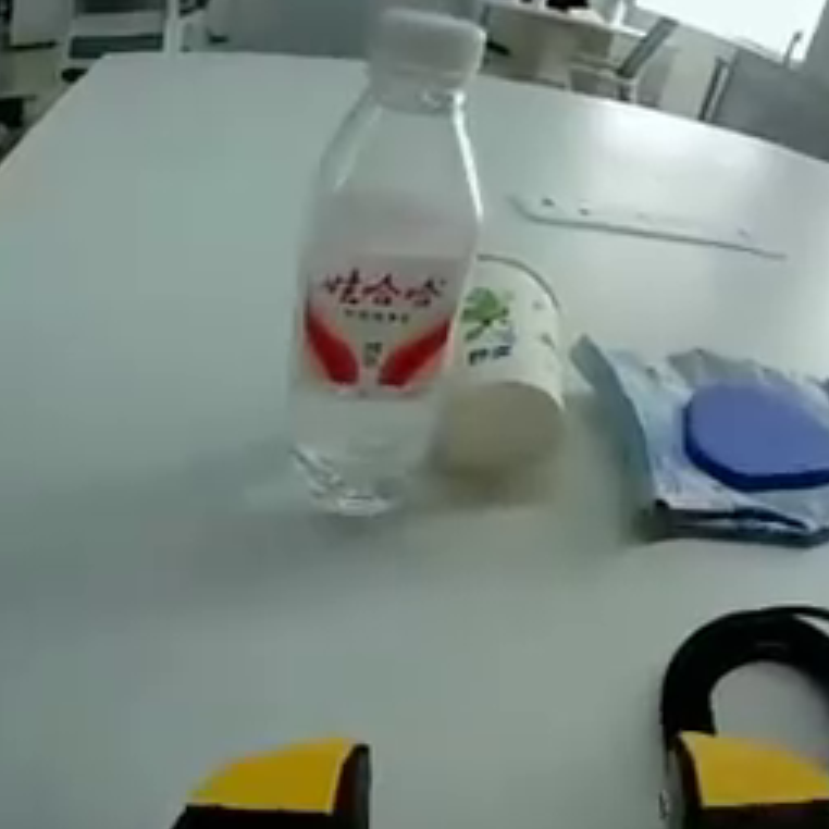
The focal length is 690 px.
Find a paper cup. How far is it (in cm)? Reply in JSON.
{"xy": [504, 416], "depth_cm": 26.9}
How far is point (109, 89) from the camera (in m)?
0.620
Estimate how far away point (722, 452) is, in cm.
32.7
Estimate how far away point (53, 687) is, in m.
0.167
